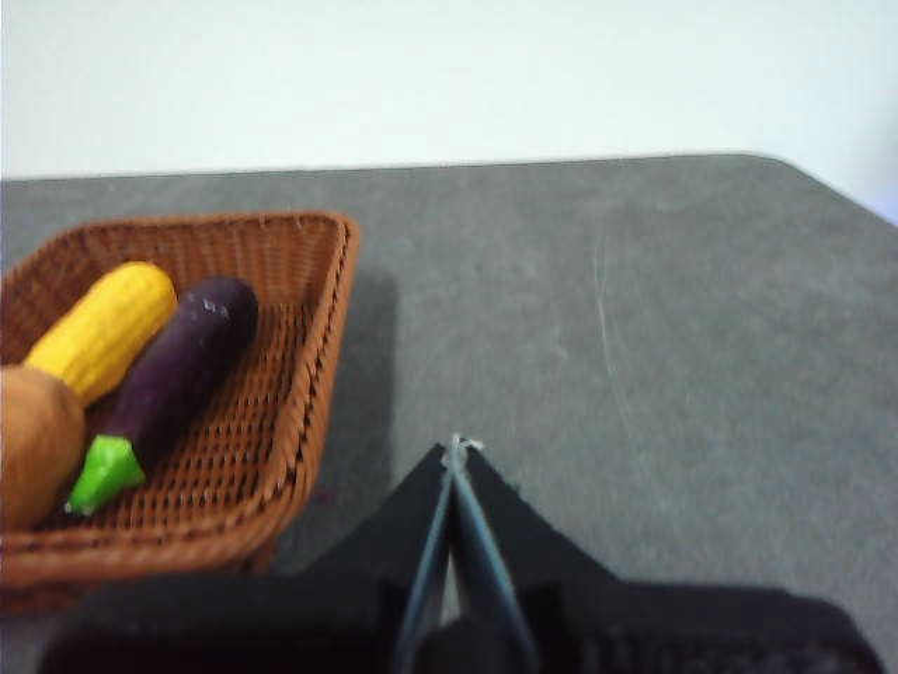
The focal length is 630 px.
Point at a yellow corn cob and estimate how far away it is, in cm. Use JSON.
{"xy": [105, 330], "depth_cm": 32.9}
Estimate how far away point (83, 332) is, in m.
0.320
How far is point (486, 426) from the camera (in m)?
0.337
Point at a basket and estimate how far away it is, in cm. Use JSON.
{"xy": [333, 281], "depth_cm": 33.9}
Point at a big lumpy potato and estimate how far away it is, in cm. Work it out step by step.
Position in the image: (25, 437)
Opposite edges: (43, 374), (43, 517)
Size in pixels = 517 − 374 = 143 px
Actual size ≈ 5.7 cm
Depth = focal length × actual size ÷ size in pixels = 630 × 5.7 ÷ 143 = 25.1 cm
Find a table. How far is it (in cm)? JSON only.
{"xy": [632, 323], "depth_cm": 42.3}
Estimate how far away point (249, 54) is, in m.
0.655
